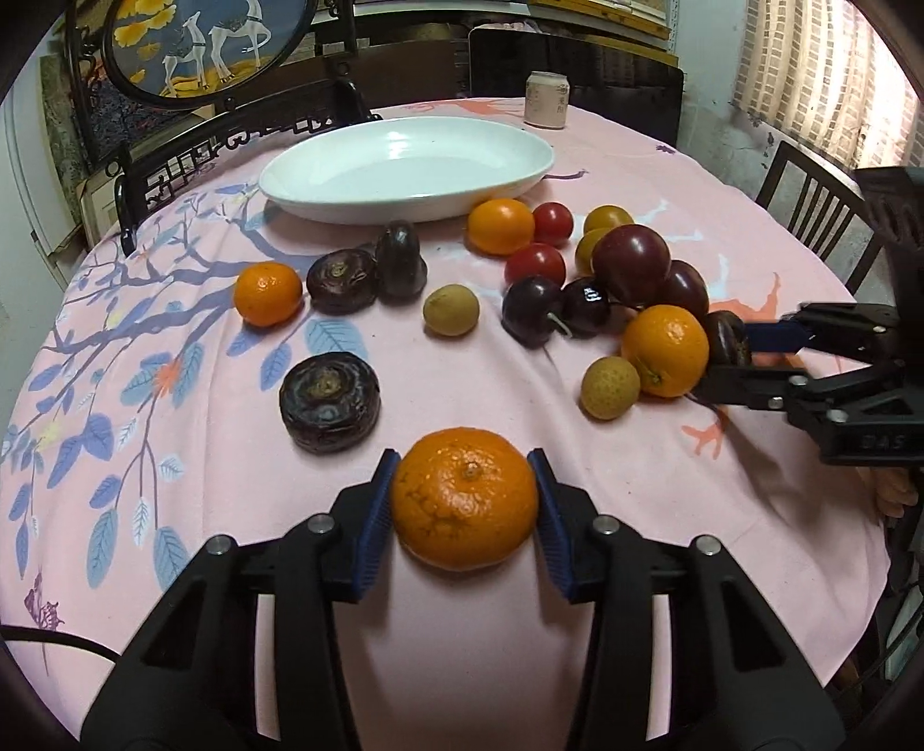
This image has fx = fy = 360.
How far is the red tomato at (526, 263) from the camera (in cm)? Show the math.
True span: about 3.1 cm
Endpoints: (505, 263), (565, 265)
Apparent span = sqrt((565 - 505)^2 + (265 - 263)^2) = 60 px
Distance from the camera = focal length * true span / apparent span = 360 * 3.1 / 60 = 18.6 cm
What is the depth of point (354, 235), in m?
0.226
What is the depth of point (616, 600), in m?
0.052
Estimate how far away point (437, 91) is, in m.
0.942
